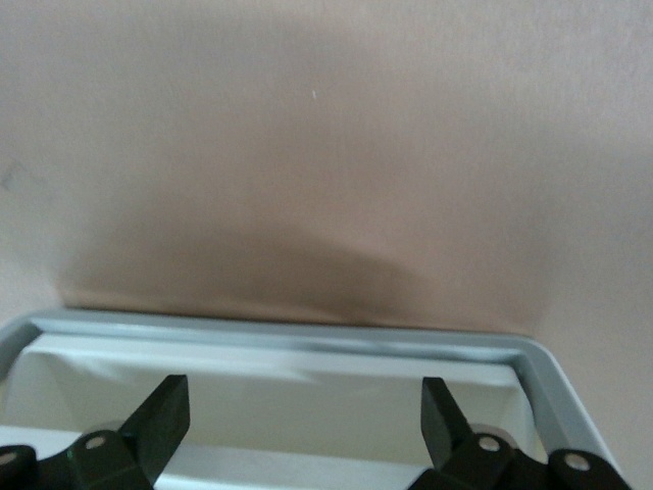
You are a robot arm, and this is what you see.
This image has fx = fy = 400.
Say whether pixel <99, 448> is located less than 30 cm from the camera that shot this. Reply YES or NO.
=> YES
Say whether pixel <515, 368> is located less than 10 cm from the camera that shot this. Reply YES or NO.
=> NO
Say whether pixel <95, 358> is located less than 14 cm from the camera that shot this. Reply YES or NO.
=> NO
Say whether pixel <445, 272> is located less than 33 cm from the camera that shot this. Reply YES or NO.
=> YES
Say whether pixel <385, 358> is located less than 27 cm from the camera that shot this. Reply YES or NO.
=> YES
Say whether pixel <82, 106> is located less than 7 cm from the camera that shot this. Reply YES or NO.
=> NO
